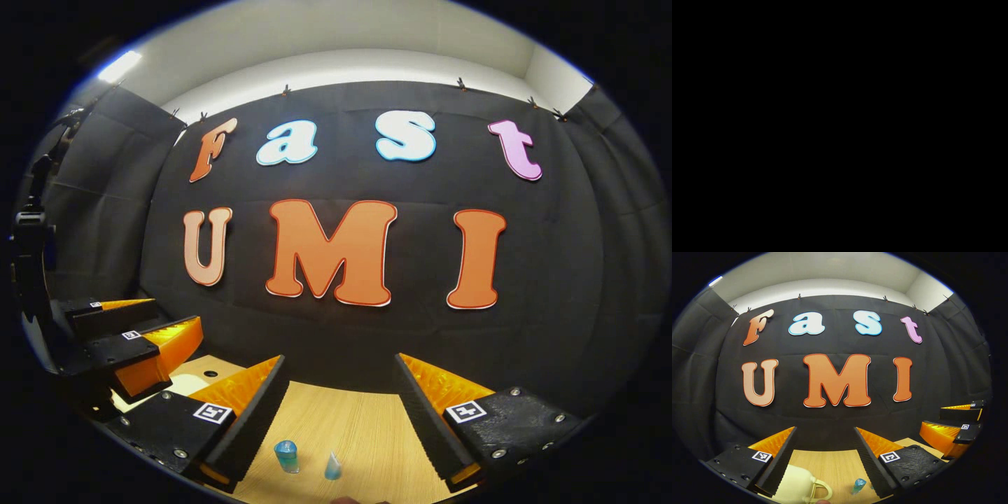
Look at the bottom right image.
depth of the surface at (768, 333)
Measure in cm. It's about 54.0 cm away.
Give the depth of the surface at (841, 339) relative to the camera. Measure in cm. Estimated at 55.7 cm.
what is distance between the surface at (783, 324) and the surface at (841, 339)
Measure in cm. Roughly 37.6 cm in a straight line.
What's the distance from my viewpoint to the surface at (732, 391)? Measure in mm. About 493 mm from the camera.
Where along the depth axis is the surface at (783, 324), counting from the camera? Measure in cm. 55.1 cm, roughly.
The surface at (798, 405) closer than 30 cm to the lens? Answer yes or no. no
